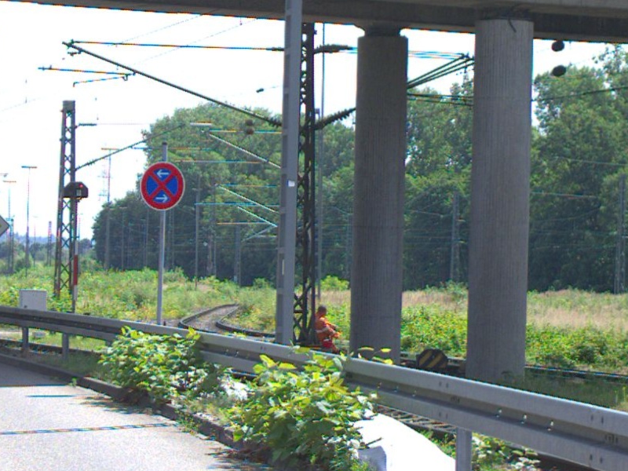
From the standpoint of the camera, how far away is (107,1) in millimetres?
50757

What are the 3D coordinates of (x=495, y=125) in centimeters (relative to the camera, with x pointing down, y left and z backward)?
(-186, -310, -4618)

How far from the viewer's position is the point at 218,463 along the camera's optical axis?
20.6 metres

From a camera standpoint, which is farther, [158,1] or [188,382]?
[158,1]

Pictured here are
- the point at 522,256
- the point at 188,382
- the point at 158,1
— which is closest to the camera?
the point at 188,382

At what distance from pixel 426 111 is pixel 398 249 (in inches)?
109

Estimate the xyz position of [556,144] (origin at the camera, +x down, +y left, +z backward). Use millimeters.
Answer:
(-1547, -4145, -46420)

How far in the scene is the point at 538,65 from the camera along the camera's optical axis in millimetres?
45941

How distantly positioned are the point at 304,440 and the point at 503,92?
2655 centimetres

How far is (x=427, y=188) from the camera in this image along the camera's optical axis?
53.0 m

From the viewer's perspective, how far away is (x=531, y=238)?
45910 mm

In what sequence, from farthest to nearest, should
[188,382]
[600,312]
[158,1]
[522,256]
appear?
[600,312] > [158,1] > [522,256] > [188,382]

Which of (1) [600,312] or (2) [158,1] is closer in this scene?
(2) [158,1]

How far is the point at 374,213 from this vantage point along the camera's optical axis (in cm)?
5292

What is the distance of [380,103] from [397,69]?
753mm

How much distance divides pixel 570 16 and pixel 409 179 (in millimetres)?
4688

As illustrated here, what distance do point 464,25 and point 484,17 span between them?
5.70ft

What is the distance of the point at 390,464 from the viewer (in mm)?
18126

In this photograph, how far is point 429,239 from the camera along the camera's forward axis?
5300 cm

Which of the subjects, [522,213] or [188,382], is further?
[522,213]

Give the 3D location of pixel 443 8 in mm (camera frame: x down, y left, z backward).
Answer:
(-4371, -2510, -52427)

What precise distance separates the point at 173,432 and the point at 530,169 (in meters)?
22.4

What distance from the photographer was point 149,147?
32.9 metres
